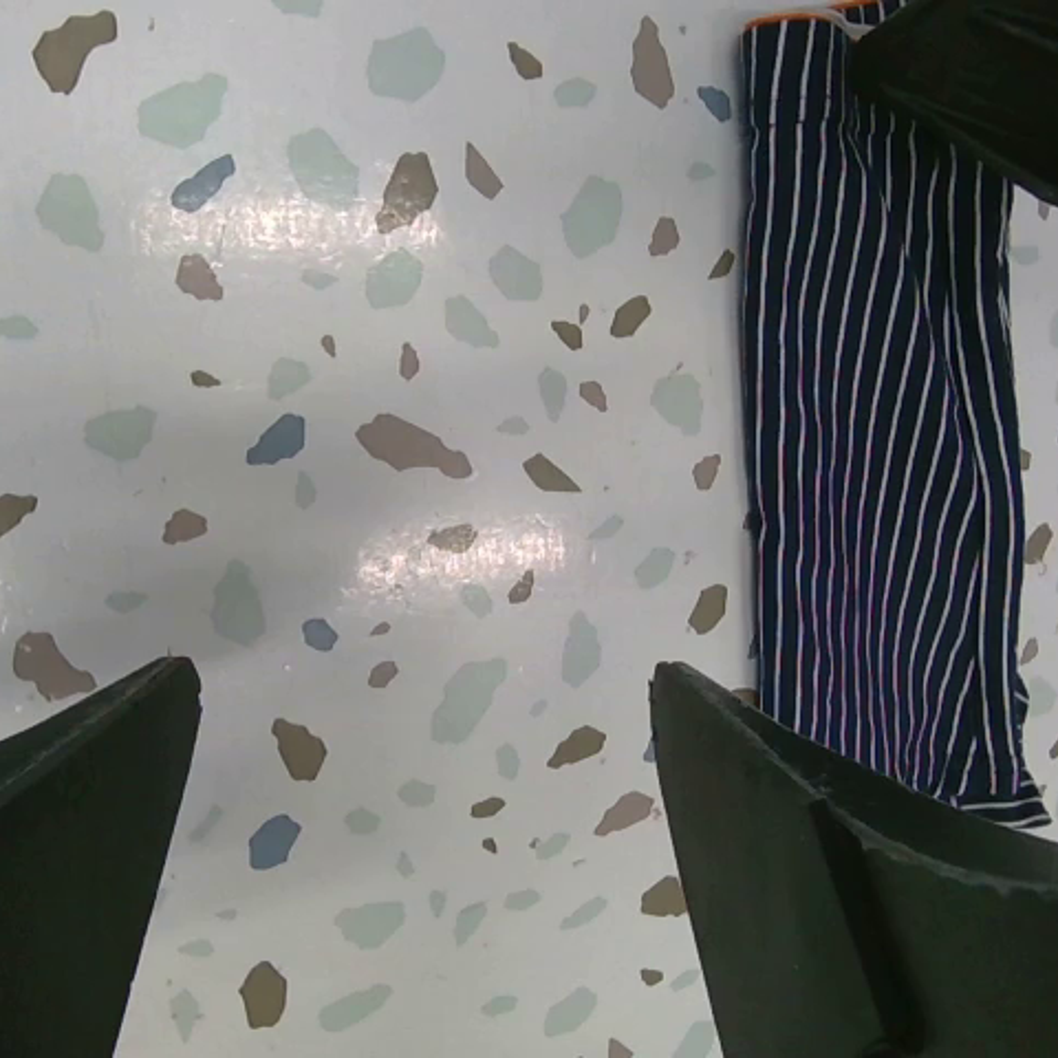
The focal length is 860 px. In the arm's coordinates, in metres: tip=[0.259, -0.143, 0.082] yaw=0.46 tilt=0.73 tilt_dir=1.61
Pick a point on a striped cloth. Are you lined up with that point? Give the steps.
Striped cloth: at (880, 373)
Spot straight below the gripper: (333, 583)
Offset right in the image ≈ 0.166 m
Offset up in the image ≈ 0.053 m
Image right, in the arm's axes = (cos(yaw), sin(yaw)) = (cos(0.46), sin(0.46)) = (0.896, 0.444)
Image up, in the arm's axes = (-sin(yaw), cos(yaw)) = (-0.444, 0.896)
Move = offset right × image right + offset up × image up = 0.166 × (0.896, 0.444) + 0.053 × (-0.444, 0.896) = (0.125, 0.121) m
New position = tip + move = (0.259, -0.143) + (0.125, 0.121) = (0.384, -0.022) m
Length of the move = √(0.125² + 0.121²) = 0.174 m
Lined up (within 0.02 m)? 0.174 ≥ 0.02, so no
